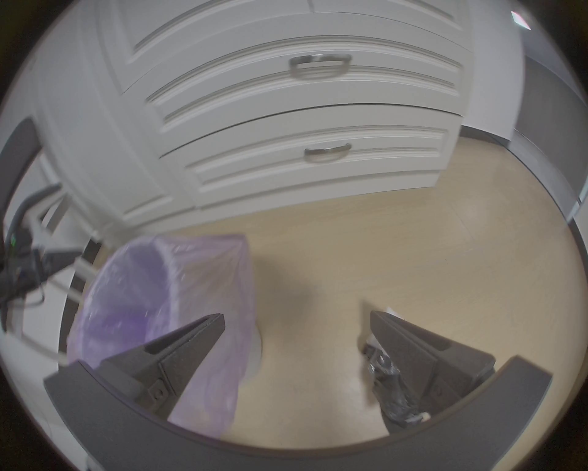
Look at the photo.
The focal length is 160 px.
the spot at (358, 281)/the spot at (160, 205) farther from lens: The spot at (160, 205)
line length the spot at (358, 281) to the spot at (311, 357): 177 millimeters
the spot at (311, 357) depth: 244 millimeters
camera depth of the spot at (361, 170): 374 millimeters
true distance the spot at (361, 170) to the spot at (160, 205): 600 millimeters
the spot at (273, 192) observed depth: 428 millimeters
